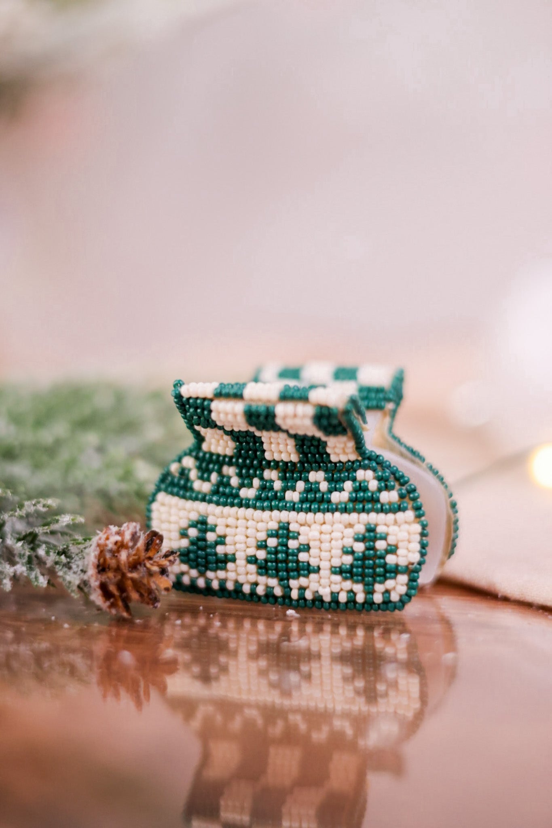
farther of the spot at pixel x=329, y=507 and the spot at pixel x=91, y=497:
spot at pixel x=91, y=497
real distance the pine cone seen at x=128, y=568 to the green and white beaded hair clip seen at x=302, y=492 (centimetres):
4.2
depth reading for the pine cone seen at x=128, y=568 (centimetres):
21.3
the spot at pixel x=289, y=440 depth from viewpoint (centimetres):
22.5
the green and white beaded hair clip seen at x=302, y=492 z-depth (centimetres):
22.9
